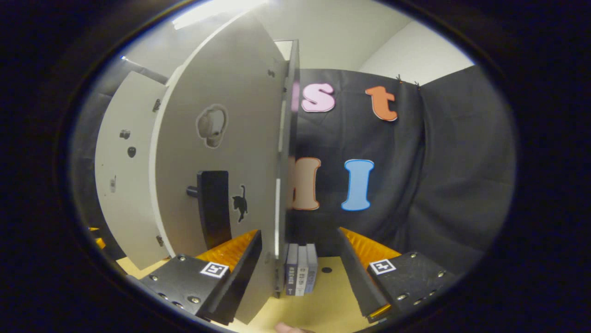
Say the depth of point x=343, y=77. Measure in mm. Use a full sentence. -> In camera coordinates, point x=343, y=77 has a depth of 713 mm.
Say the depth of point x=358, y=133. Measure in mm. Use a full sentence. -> In camera coordinates, point x=358, y=133 has a depth of 703 mm.
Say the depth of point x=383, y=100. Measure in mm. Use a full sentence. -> In camera coordinates, point x=383, y=100 has a depth of 668 mm.
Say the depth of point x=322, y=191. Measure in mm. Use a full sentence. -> In camera coordinates, point x=322, y=191 has a depth of 738 mm.
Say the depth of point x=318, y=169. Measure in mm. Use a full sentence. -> In camera coordinates, point x=318, y=169 has a depth of 736 mm.
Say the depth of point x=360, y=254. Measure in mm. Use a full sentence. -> In camera coordinates, point x=360, y=254 has a depth of 89 mm.
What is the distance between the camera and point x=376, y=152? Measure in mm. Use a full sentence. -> Point x=376, y=152 sits 689 mm from the camera.
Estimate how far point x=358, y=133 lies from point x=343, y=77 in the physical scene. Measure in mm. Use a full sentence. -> The real-world distance between point x=343, y=77 and point x=358, y=133 is approximately 439 mm.
